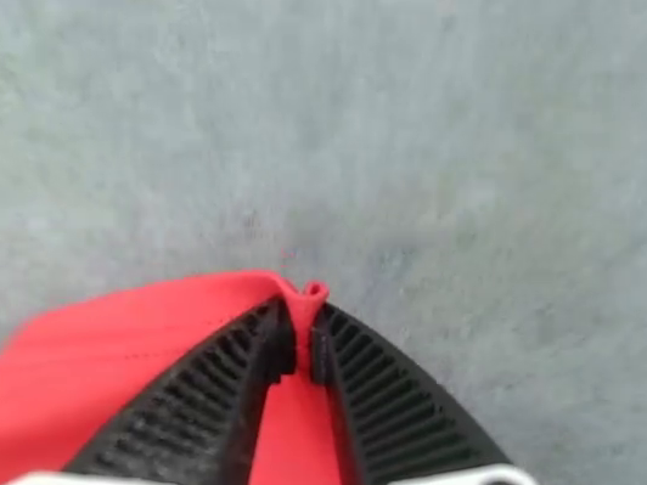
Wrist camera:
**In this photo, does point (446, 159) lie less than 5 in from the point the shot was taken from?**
No

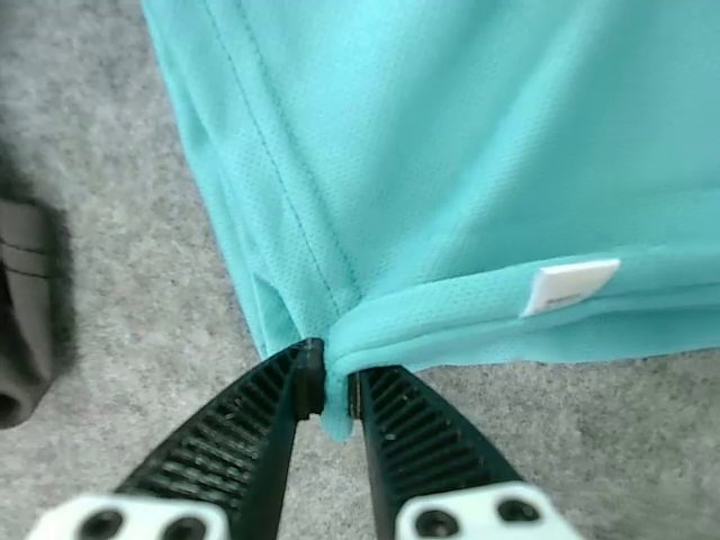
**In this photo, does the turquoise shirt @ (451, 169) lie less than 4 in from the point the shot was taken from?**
No

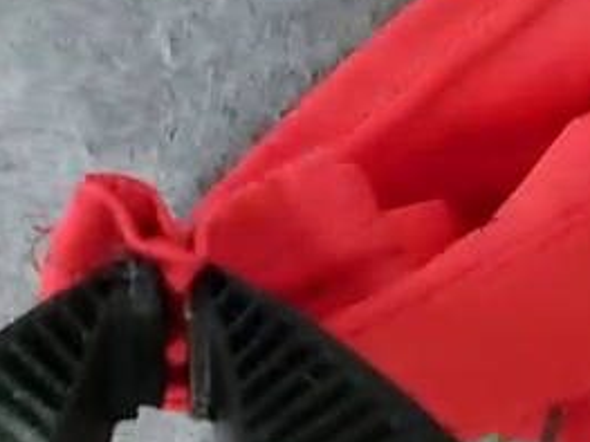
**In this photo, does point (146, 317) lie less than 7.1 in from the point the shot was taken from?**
Yes

